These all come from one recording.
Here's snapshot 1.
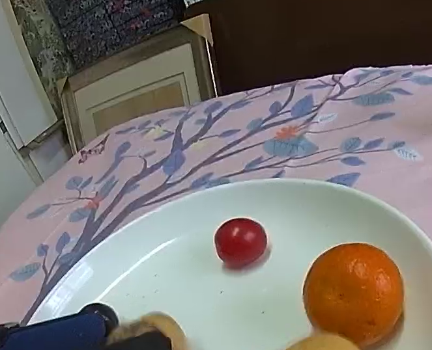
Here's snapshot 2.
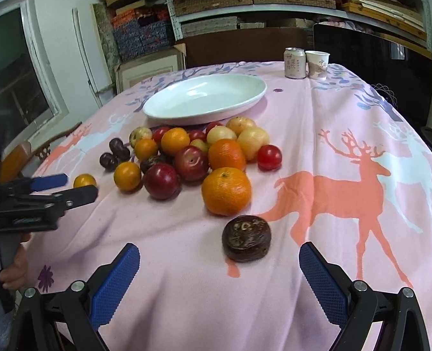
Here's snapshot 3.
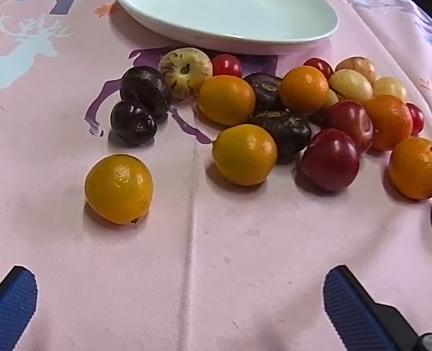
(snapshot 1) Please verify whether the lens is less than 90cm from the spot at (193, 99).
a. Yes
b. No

b.

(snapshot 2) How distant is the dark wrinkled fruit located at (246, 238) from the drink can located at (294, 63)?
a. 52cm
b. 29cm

a.

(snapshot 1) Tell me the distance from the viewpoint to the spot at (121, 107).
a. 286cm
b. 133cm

b.

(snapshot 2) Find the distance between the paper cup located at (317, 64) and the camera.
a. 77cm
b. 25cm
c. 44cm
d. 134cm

c.

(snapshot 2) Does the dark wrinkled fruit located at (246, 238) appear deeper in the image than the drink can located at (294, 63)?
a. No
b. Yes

a.

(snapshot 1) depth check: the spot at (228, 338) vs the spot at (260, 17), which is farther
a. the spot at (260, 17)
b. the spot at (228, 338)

a.

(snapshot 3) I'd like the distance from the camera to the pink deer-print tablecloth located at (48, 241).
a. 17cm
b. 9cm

a.

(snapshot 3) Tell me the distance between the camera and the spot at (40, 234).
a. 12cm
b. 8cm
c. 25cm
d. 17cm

d.

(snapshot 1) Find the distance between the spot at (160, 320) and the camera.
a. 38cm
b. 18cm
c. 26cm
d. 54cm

b.

